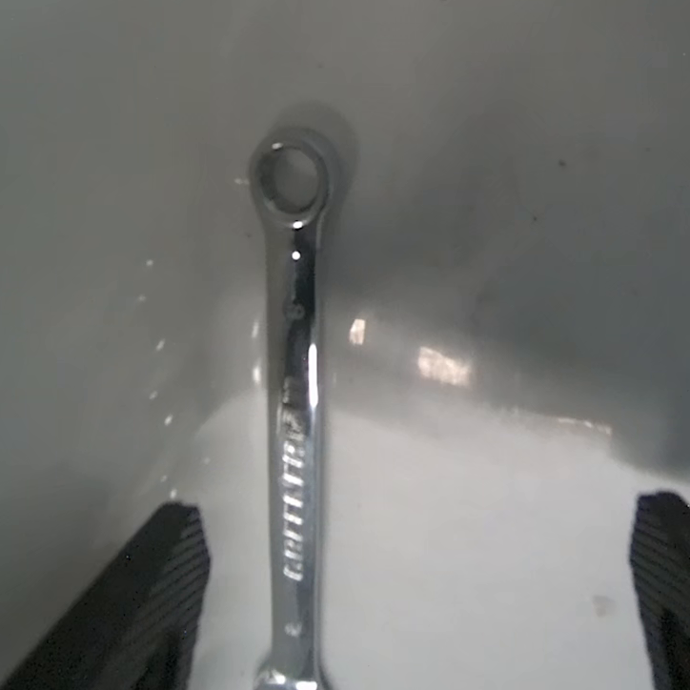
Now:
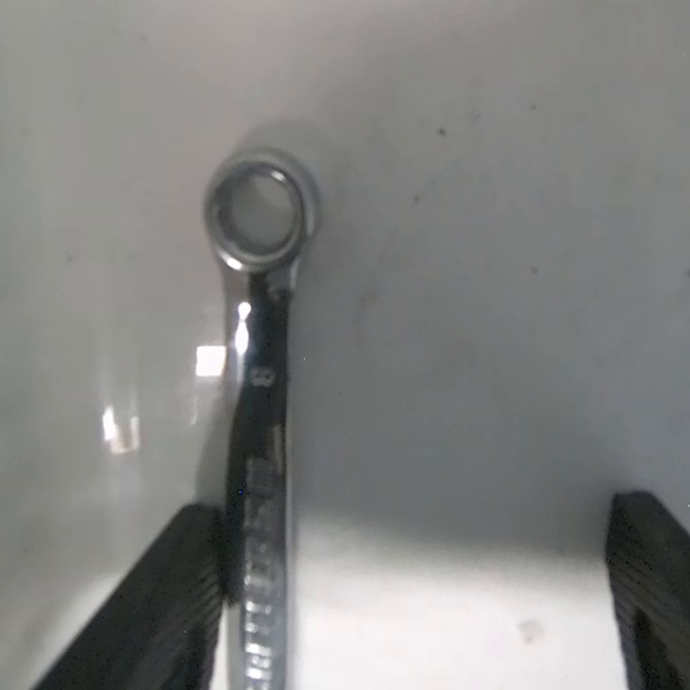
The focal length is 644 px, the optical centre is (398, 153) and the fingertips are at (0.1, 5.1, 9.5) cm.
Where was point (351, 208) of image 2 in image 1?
[476, 219]
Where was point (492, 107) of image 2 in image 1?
[607, 144]
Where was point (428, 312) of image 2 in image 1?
[534, 314]
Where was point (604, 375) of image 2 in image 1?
out of view
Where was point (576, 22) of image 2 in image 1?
out of view
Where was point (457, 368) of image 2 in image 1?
[555, 366]
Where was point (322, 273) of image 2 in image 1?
[445, 269]
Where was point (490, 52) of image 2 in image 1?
[611, 97]
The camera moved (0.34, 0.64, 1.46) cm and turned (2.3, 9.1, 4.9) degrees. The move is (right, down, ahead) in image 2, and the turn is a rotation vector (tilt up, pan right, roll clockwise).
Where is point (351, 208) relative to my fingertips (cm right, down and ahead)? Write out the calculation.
Match in image 1: (476, 219)
Lens distortion: small
With the camera's turn undone = (476, 219) rotated by (-2.3, -9.1, -4.9) degrees = (380, 242)
Disparity in y = 242 − 208 = 34 px
Pixels from centre = 242 − 153 = 89 px
Depth = (focal length × move down − pixels from centre × move ahead) / disparity = (644 × 0.64 − 89 × 1.46) / 34 = (412.16 − 129.94) / 34 = 282.22 / 34 = 8.3 cm
Right of the camera = (x − centre x) × depth / focal length = (351 − 398) × 8.3 / 644 = -0.6 cm
Down from the camera = (y − centre y) × depth / focal length = (208 − 153) × 8.3 / 644 = 0.7 cm
Offset = (right, down, depth) − fingertips = (-0.6, 0.7, 8.3) − (0.1, 5.1, 9.5) = (-0.7, -4.4, -1.2) cm
Between the fingers? no
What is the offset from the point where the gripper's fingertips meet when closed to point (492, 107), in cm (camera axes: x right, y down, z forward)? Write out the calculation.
Match in image 1: (607, 144)
Lens distortion: small
With the camera's turn undone = (607, 144) rotated by (-2.3, -9.1, -4.9) degrees = (498, 157)
Disparity in y = 157 − 107 = 50 px
Pixels from centre = 157 − 153 = 4 px
Depth = (focal length × move down − pixels from centre × move ahead) / disparity = (644 × 0.64 − 4 × 1.46) / 50 = (412.16 − 5.84) / 50 = 406.32 / 50 = 8.1 cm
Right of the camera = (x − centre x) × depth / focal length = (492 − 398) × 8.1 / 644 = 1.2 cm
Down from the camera = (y − centre y) × depth / focal length = (107 − 153) × 8.1 / 644 = -0.6 cm
Offset = (right, down, depth) − fingertips = (1.2, -0.6, 8.1) − (0.1, 5.1, 9.5) = (1.1, -5.7, -1.4) cm
Between the fingers? no
